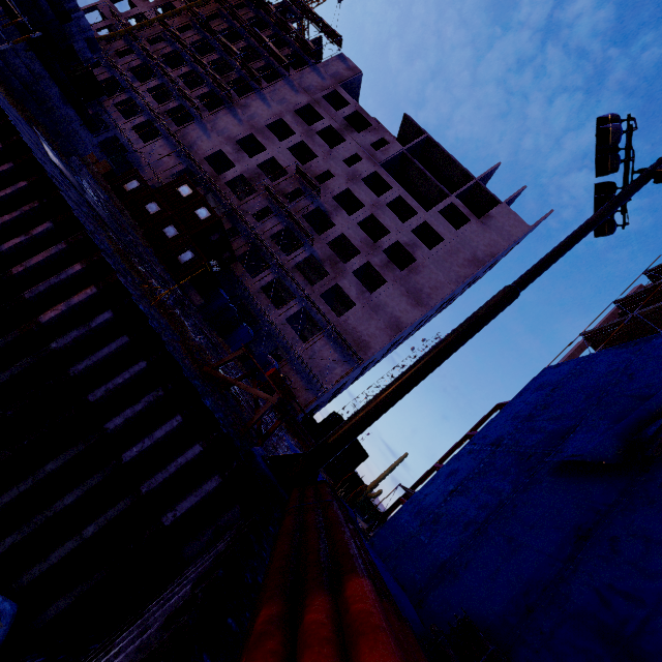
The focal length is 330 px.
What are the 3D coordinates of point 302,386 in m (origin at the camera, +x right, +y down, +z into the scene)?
(-2.46, 4.78, 28.61)

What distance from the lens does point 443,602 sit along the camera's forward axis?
10.1m

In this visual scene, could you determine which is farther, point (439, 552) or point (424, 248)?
point (424, 248)

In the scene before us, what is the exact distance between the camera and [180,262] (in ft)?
74.6

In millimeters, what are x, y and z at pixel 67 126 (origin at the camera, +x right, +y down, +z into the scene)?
(-8363, -6490, 10516)

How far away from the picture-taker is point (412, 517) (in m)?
16.8

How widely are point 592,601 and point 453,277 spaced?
2890 cm

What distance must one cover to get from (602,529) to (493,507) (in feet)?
14.9

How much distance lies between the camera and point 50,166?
6938 mm

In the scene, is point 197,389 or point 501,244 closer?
point 197,389

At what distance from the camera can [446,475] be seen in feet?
60.4

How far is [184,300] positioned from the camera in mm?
17875

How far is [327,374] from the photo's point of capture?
95.3 ft

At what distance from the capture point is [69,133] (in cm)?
1073

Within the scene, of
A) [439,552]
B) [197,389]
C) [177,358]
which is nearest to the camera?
[197,389]

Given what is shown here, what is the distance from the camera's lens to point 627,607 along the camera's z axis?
21.1 feet

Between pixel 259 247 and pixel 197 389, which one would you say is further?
pixel 259 247

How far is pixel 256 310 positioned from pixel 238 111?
80.5ft

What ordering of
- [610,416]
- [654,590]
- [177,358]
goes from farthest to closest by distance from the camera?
[610,416] > [654,590] > [177,358]

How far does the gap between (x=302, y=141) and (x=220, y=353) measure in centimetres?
3032

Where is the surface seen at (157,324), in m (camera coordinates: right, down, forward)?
(-3.11, -0.12, 5.94)

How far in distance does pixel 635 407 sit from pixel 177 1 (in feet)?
206

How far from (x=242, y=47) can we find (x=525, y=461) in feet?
172
